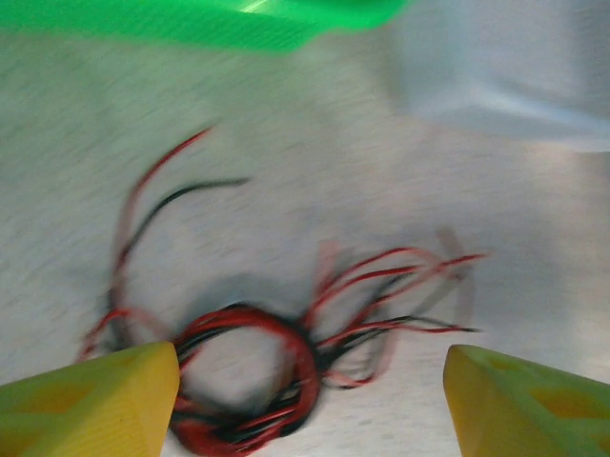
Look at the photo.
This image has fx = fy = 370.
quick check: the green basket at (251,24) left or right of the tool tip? Left
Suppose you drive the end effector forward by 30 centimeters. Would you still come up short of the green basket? No
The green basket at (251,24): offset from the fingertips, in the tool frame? 3.7 centimeters left, 8.1 centimeters up, 18.5 centimeters forward
